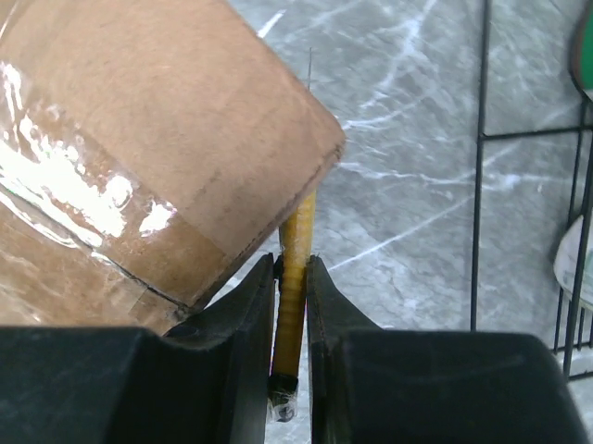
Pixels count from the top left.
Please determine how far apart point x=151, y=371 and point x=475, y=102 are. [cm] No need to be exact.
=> 32 centimeters
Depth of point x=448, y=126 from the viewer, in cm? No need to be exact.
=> 30 centimeters
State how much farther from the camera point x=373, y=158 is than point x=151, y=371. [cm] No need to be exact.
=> 26 centimeters
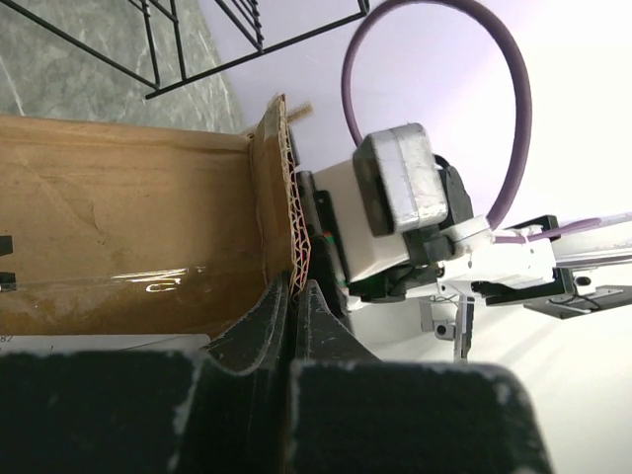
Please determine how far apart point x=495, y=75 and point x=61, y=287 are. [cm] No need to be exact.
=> 71 centimeters
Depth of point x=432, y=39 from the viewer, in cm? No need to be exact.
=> 63 centimeters
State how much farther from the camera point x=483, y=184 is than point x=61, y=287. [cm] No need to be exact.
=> 63 centimeters
